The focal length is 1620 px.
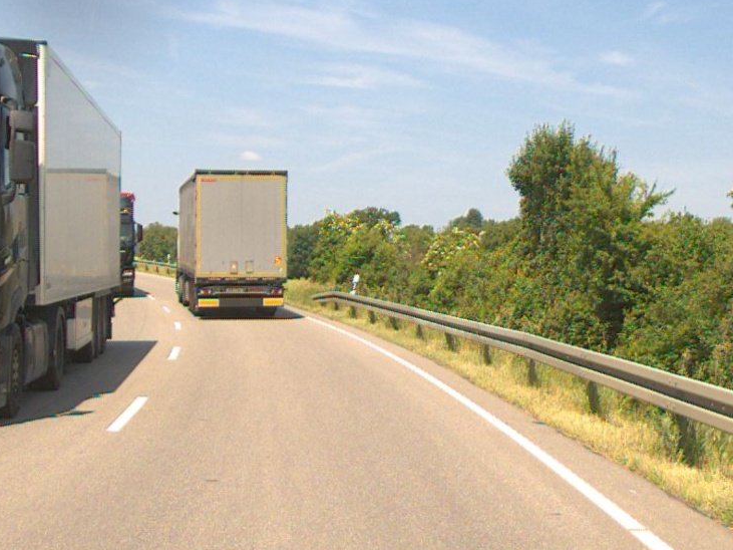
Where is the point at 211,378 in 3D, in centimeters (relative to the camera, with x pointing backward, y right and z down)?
(-2274, -218, 139)

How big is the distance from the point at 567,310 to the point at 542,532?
2849 cm

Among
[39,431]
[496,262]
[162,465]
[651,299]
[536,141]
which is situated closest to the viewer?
[162,465]

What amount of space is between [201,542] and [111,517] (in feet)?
3.38

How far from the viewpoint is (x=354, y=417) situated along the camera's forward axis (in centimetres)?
1712

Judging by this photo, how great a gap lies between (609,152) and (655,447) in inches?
1103

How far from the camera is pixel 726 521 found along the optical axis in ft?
33.6

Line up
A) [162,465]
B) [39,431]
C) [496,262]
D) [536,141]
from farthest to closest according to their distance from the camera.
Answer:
[496,262] → [536,141] → [39,431] → [162,465]

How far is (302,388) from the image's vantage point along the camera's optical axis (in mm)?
20921

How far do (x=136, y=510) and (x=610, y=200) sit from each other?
28.1 metres

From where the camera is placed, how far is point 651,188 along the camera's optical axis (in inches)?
1430

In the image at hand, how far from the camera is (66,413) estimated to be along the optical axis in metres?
17.5

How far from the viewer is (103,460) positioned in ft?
43.1

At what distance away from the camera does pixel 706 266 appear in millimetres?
35534

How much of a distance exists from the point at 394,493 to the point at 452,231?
162 ft

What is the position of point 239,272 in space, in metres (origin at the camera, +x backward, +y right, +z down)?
(-44.15, -3.47, -0.07)

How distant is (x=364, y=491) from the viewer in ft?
37.5

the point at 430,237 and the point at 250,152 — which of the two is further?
the point at 430,237

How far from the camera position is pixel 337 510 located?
34.3 ft

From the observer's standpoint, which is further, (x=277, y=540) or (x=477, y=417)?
(x=477, y=417)

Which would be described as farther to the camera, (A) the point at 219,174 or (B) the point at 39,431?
(A) the point at 219,174

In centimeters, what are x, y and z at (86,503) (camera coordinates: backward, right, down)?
(-1084, -188, 145)

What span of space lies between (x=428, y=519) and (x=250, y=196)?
3423 cm
